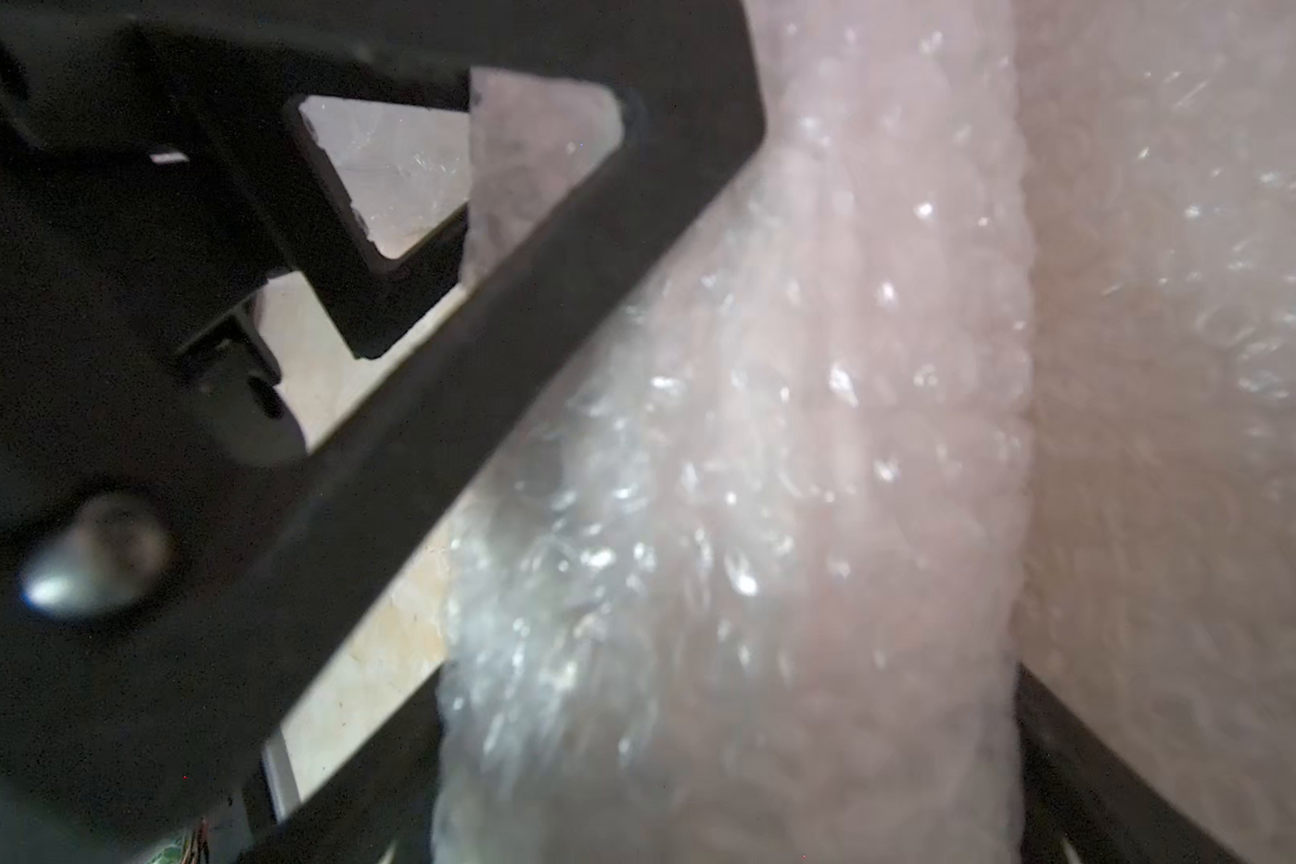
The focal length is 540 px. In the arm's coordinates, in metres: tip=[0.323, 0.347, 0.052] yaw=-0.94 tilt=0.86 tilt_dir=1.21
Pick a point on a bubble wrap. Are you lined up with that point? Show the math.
Bubble wrap: pixel (1250, 60)
Going straight down, the gripper lands at: (820, 638)
Gap right in the image ≈ 0.091 m
Gap up in the image ≈ 0.103 m
Image right, in the arm's axes = (cos(yaw), sin(yaw)) = (cos(-0.94), sin(-0.94)) = (0.590, -0.808)
Image up, in the arm's axes = (-sin(yaw), cos(yaw)) = (0.808, 0.590)
Move = gap right × image right + gap up × image up = 0.091 × (0.590, -0.808) + 0.103 × (0.808, 0.590) = (0.137, -0.013) m
Target = tip + move = (0.323, 0.347) + (0.137, -0.013) = (0.460, 0.334) m
Distance to move = √(0.137² + (-0.013)²) = 0.138 m
Lined up (within 0.02 m)? 0.138 ≥ 0.02, so no
